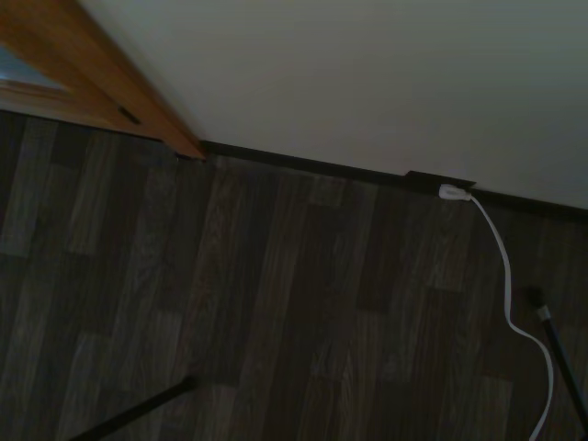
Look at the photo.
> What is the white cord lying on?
The dark wood-look floor
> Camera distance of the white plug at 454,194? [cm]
123
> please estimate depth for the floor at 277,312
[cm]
132
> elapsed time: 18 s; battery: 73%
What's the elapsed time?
The elapsed time is 18 s.
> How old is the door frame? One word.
Unknown
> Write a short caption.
A white cord runs across a dark plank floor beside a pale wall and a wooden frame.
